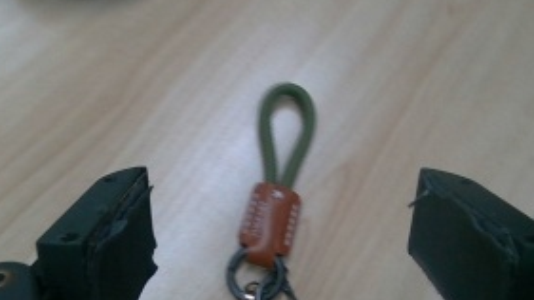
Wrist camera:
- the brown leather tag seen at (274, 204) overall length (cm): 4.0
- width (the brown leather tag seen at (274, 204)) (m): 0.026
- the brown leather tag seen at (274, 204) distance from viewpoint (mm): 203
